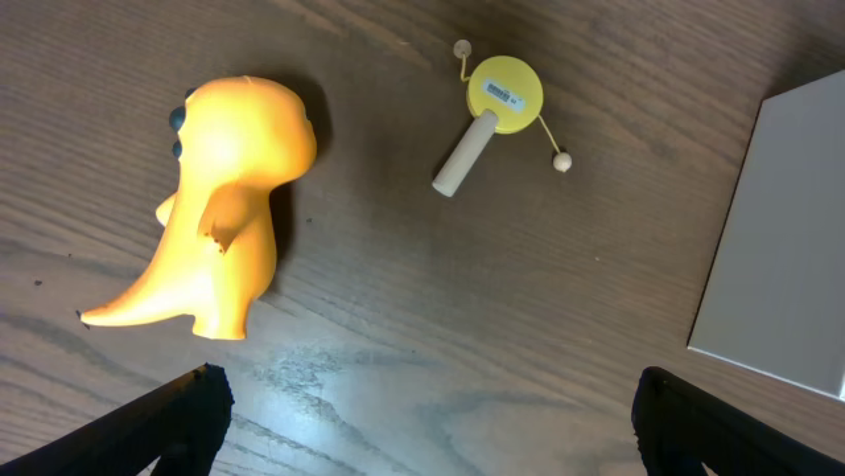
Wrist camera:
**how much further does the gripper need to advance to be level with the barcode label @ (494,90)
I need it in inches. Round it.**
9 inches

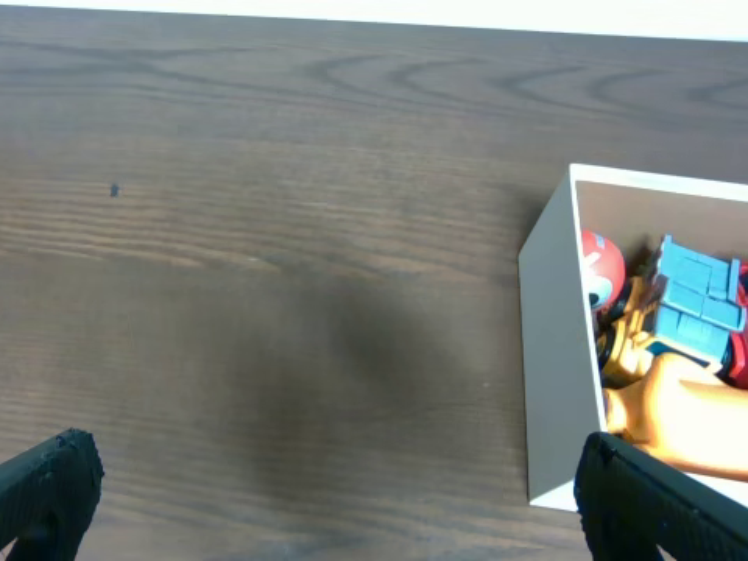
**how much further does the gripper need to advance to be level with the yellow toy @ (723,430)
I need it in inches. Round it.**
5 inches

